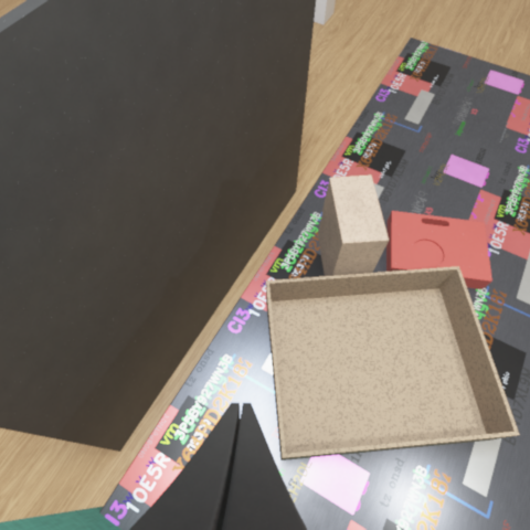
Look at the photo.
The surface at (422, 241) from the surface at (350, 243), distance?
0.21 metres
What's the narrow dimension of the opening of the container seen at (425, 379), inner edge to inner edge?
0.22 metres
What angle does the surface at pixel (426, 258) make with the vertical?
89°
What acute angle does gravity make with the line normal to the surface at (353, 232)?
0°
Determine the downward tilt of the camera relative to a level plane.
61°
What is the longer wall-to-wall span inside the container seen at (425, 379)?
0.28 metres
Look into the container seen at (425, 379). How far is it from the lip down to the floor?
0.07 metres
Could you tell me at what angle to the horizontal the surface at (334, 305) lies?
0°
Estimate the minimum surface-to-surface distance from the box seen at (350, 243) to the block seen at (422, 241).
0.04 metres
